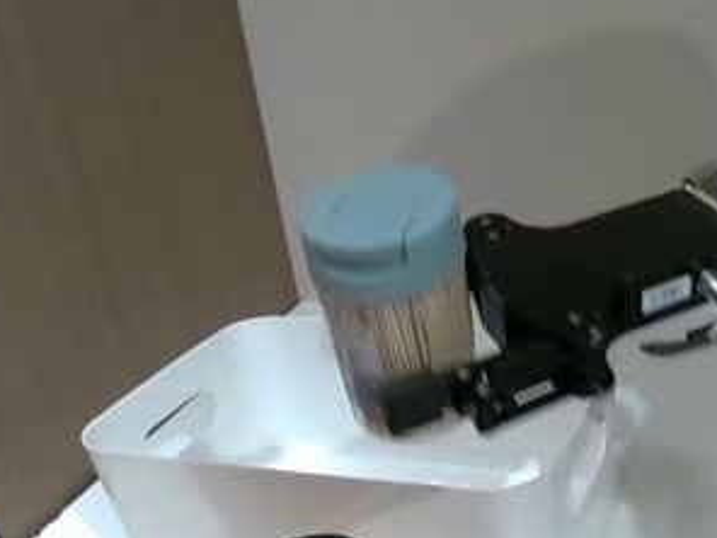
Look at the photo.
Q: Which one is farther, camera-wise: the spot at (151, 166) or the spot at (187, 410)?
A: the spot at (151, 166)
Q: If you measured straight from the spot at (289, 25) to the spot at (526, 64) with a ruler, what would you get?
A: approximately 24.1 centimetres
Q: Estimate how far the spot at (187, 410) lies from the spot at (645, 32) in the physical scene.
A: approximately 51.1 centimetres
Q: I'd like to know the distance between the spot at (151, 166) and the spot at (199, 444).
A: approximately 27.4 centimetres
